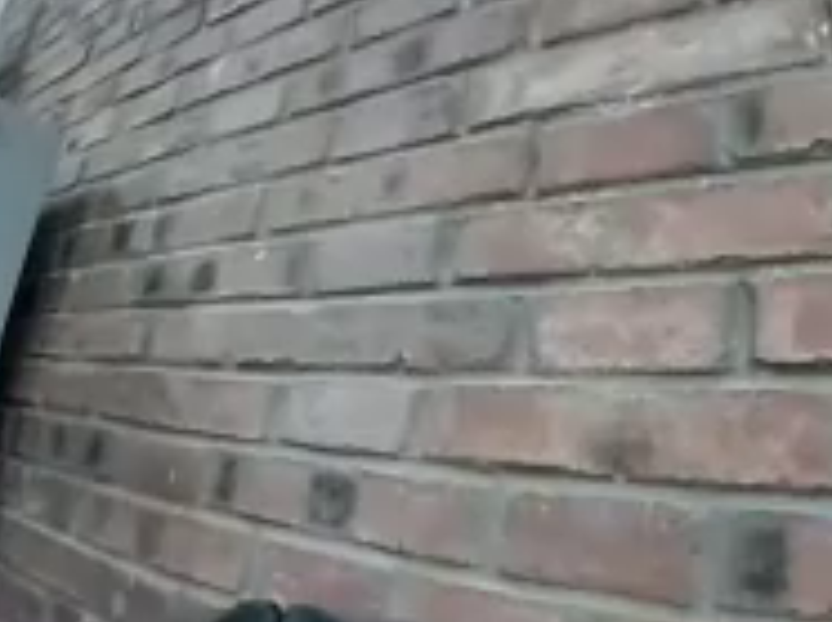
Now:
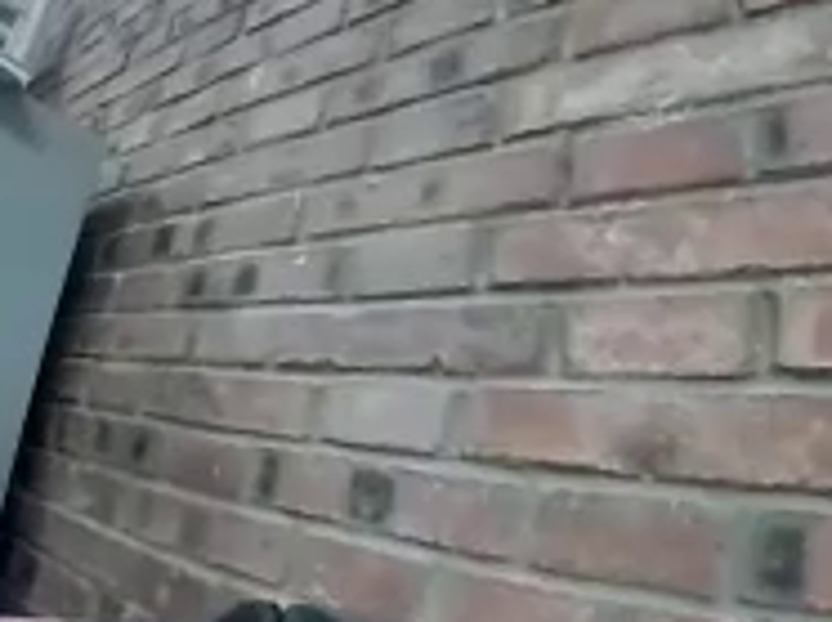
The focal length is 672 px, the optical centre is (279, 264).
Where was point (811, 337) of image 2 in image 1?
[791, 330]
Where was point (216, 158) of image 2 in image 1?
[176, 153]
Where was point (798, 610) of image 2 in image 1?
[781, 616]
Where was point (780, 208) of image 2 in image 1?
[757, 196]
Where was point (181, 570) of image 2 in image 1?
[137, 578]
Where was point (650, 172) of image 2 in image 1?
[621, 161]
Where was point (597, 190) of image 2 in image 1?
[565, 180]
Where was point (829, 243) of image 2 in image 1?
[808, 232]
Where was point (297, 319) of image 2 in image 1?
[256, 317]
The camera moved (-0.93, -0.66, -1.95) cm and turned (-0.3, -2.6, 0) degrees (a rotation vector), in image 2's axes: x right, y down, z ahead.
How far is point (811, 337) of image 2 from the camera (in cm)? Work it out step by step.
Match in image 1: (791, 330)
Lens distortion: too large to triangulate
Depth by eye ≈ 29.5 cm
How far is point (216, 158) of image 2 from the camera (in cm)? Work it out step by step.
Match in image 1: (176, 153)
Lens distortion: small
Corrected for the turn = (176, 153) rotated by (0.3, 2.6, 0) degrees = (207, 150)
Disparity in x = 207 - 216 = -9 px, too small to triangulate
Depth by eye ≈ 75.0 cm
